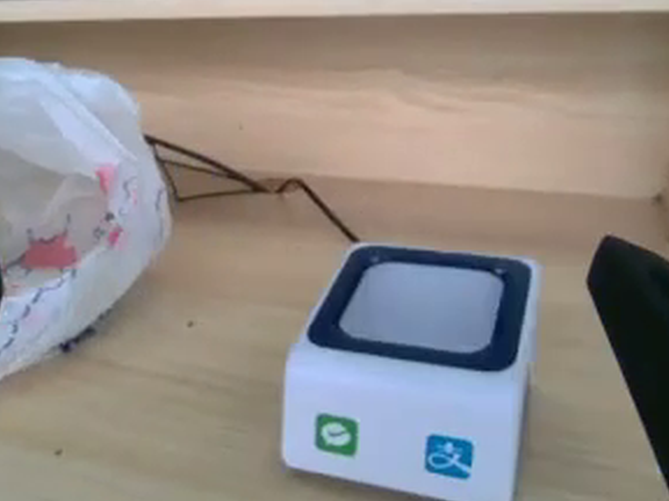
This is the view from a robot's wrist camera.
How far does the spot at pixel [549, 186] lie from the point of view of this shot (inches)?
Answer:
26.5 inches
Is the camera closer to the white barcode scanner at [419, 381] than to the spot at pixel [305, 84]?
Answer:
yep
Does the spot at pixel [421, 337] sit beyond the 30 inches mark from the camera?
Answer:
nope
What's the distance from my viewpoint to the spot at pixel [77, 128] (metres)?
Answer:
0.545 metres
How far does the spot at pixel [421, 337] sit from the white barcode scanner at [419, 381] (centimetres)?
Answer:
2.7 centimetres
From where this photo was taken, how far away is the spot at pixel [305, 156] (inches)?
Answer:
29.0 inches
